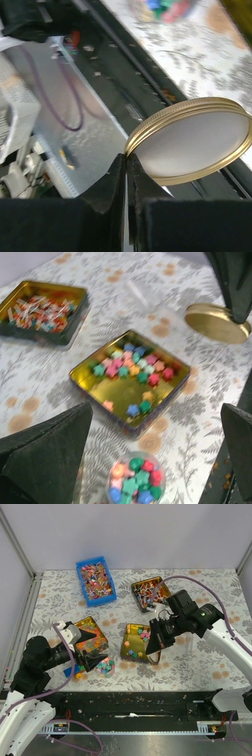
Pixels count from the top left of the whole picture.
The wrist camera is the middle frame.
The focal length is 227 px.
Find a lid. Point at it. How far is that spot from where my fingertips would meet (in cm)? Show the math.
Where the fingertips would meet: pixel (154, 408), depth ≈ 14.9 cm
Lid: pixel (217, 323), depth ≈ 25.2 cm
Forward = object depth − fingertip depth = 25.2 − 14.9 = 10.3 cm
Right of the fingertips ≈ 6.9 cm
Down from the fingertips ≈ -8.3 cm
Distance = √(forward² + right² + down²) = √(10.3² + 6.9² + (-8.3)²) = 14.9 cm
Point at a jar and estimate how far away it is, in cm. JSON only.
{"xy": [136, 483], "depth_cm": 32.8}
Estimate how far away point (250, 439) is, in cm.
10.1
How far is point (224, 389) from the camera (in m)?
0.48
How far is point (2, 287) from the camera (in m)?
0.63
